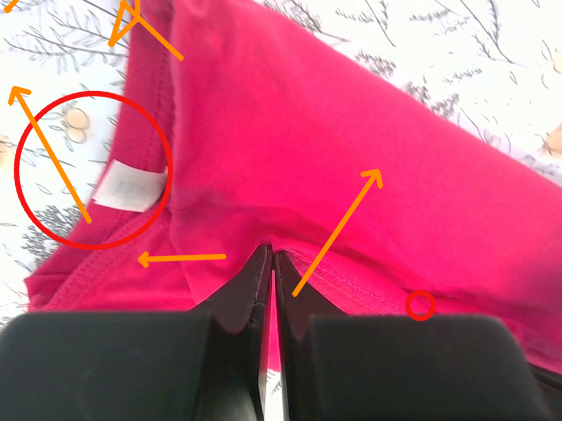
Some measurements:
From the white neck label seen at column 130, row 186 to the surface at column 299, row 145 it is 77 millimeters.
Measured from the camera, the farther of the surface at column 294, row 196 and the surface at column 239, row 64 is the surface at column 294, row 196.
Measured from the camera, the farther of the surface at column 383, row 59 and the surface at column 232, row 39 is the surface at column 383, row 59.
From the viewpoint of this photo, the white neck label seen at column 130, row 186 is 152 millimeters away.
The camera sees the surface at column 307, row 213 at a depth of 165 millimeters.
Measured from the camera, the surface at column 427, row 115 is 147 millimeters away.
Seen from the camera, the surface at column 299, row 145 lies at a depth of 149 millimeters.
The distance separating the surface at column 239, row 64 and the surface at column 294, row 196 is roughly 61 millimeters.
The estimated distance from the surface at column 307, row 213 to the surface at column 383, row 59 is 76 millimeters.
